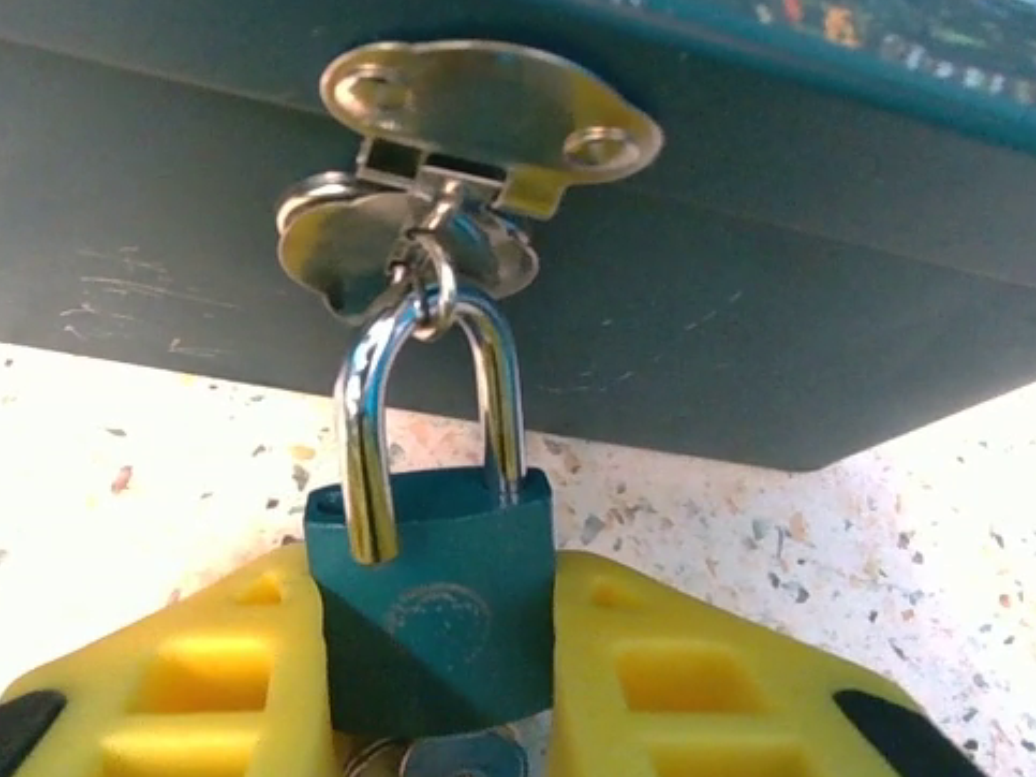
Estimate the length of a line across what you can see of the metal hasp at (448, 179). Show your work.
True span ≈ 2.7 cm
Opposite edges: (295, 185), (634, 172)
Span in the image = √((634 − 295)² + (185 − 172)²) = 339 px
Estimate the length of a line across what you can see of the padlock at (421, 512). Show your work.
True span ≈ 2.3 cm
Opposite edges: (306, 521), (550, 503)
Span in the image = √((550 − 306)² + (521 − 503)²) = 245 px
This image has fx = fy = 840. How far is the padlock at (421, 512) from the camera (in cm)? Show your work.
Depth = focal length × true span / span in the image = 840 × 2.3 / 245 = 7.9 cm
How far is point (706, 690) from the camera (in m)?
0.068
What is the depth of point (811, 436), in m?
0.114
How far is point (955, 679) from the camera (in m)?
0.121
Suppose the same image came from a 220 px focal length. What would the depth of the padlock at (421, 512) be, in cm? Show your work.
Depth = focal length × true span / span in the image = 220 × 2.3 / 245 = 2.1 cm
